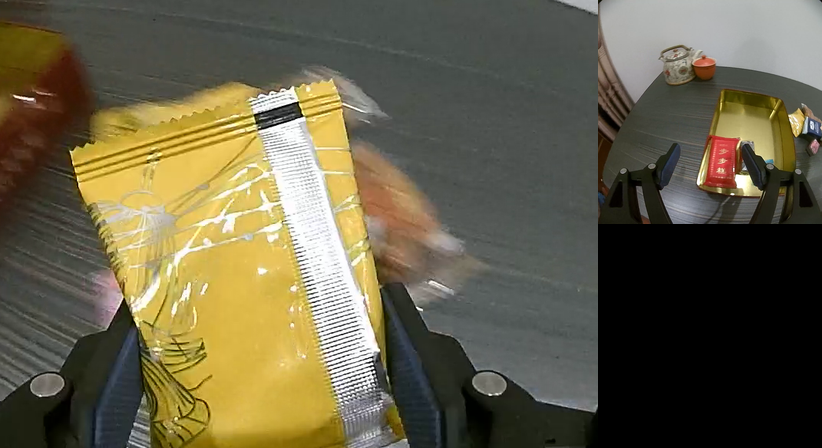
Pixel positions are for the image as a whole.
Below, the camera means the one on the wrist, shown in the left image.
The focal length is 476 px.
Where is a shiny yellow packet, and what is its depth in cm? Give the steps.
Pixel: (238, 280)
Opposite edges: (133, 319), (374, 260)
Apparent span = √((374 - 133)² + (319 - 260)²) = 248 px
Physical span ≈ 5.9 cm
Distance = focal length · physical span / apparent span = 476 · 5.9 / 248 = 11.3 cm
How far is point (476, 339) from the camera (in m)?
0.196
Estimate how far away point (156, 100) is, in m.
0.298
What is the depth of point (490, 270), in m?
0.217
